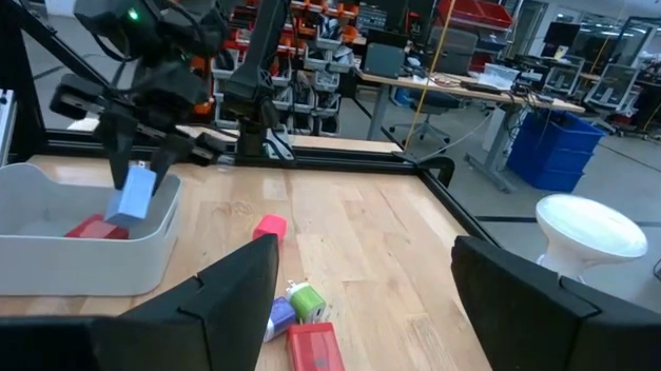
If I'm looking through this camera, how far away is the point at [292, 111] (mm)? 2198 millimetres, roughly.
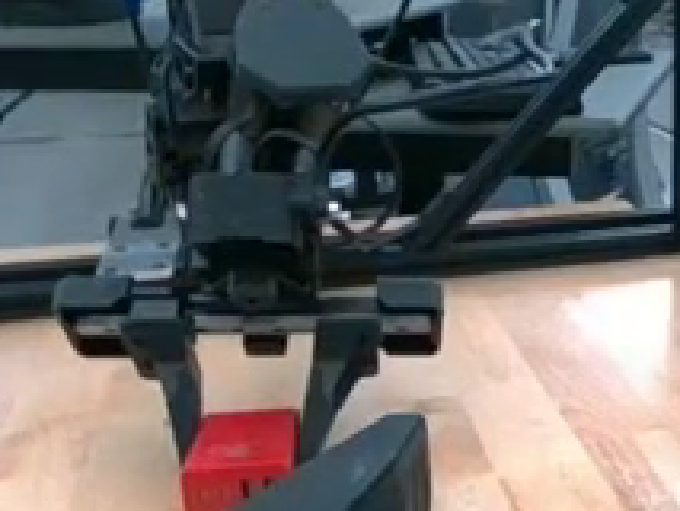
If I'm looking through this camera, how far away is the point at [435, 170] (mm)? 1091 millimetres, roughly.
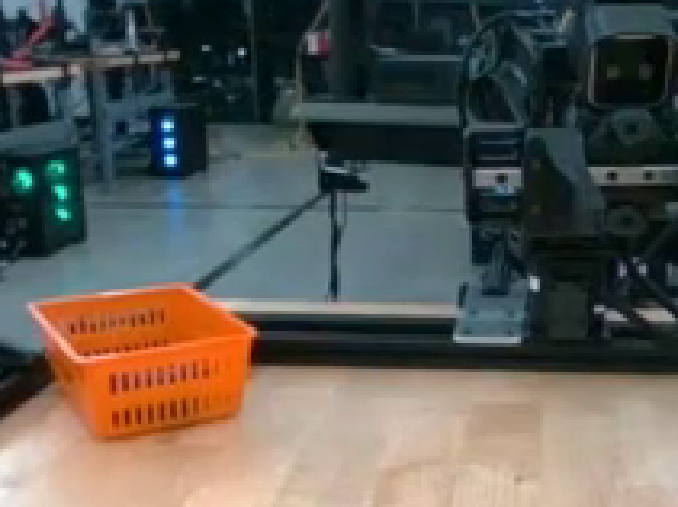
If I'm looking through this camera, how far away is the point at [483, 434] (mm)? 636 millimetres, roughly.
